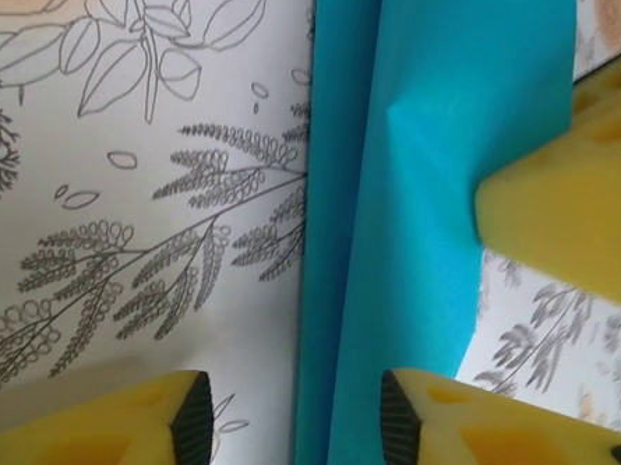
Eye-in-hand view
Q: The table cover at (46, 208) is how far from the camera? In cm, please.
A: 8.7
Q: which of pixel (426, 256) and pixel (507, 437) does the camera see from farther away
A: pixel (426, 256)
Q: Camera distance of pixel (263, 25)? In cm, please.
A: 11.5
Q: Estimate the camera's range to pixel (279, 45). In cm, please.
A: 11.8
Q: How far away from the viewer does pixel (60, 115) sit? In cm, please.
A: 8.7
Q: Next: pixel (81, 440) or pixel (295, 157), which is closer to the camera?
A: pixel (81, 440)
